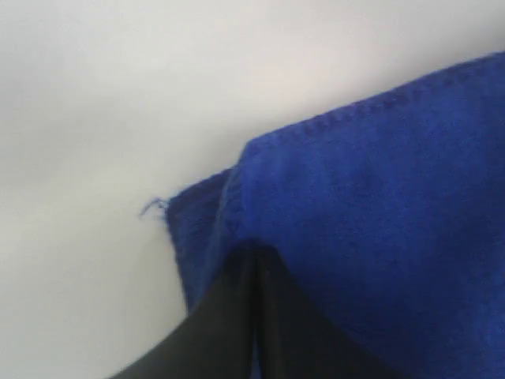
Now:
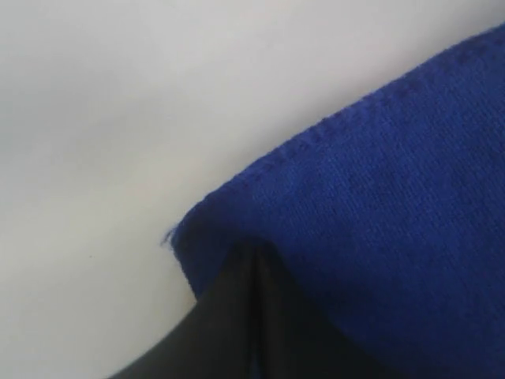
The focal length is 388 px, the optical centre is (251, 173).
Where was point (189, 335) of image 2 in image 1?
on the gripper
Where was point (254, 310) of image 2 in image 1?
on the gripper
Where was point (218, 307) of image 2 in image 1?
on the gripper
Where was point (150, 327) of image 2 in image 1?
[67, 337]
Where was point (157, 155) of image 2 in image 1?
[80, 184]
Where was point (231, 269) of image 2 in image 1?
on the gripper
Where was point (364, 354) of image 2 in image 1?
on the gripper
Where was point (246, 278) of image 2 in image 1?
on the gripper
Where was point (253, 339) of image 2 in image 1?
on the gripper
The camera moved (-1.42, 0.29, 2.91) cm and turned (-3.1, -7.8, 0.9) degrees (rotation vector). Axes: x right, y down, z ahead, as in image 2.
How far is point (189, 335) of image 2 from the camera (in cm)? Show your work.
Match in image 1: it moves with the camera, so can't triangulate
Depth ≈ 7.2 cm
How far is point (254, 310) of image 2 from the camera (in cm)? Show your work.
Match in image 1: it moves with the camera, so can't triangulate
Depth ≈ 9.9 cm
